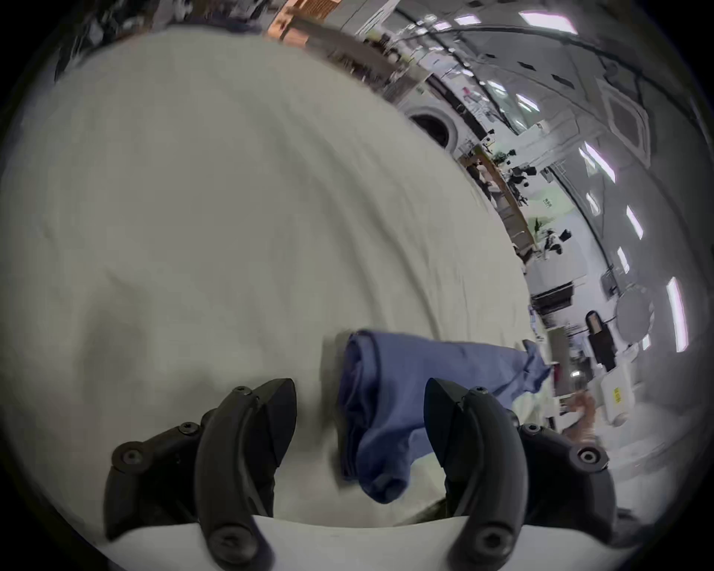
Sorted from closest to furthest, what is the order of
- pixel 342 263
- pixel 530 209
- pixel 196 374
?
1. pixel 196 374
2. pixel 342 263
3. pixel 530 209

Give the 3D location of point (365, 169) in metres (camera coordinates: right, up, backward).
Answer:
(0.010, 0.144, -0.237)

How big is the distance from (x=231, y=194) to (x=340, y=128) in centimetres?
21.5

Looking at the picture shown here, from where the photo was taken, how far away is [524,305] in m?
0.684

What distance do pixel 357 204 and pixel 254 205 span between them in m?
0.101

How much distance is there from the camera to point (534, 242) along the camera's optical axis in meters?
1.799

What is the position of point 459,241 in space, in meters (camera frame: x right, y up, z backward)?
(0.188, 0.082, -0.355)

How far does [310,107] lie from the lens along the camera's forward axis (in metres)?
0.225

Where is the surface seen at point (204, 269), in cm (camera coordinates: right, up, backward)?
(-8.4, 0.9, -9.7)

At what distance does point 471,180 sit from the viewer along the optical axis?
0.846m

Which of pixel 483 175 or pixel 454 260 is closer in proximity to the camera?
pixel 454 260

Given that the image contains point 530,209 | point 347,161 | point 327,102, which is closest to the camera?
point 347,161

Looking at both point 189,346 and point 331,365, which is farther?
point 331,365

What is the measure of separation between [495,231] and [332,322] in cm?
85.2

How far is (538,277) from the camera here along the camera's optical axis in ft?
11.893

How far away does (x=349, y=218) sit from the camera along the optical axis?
7.19 inches

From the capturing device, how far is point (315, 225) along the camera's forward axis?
15.5 centimetres

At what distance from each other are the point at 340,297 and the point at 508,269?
71.0 centimetres

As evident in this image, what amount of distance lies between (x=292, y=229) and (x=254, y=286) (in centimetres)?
5.2

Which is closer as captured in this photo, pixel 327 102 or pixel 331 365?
pixel 331 365

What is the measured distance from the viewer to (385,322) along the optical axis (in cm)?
16.6

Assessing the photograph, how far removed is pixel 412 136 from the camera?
493 millimetres

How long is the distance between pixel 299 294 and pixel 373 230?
0.341 ft
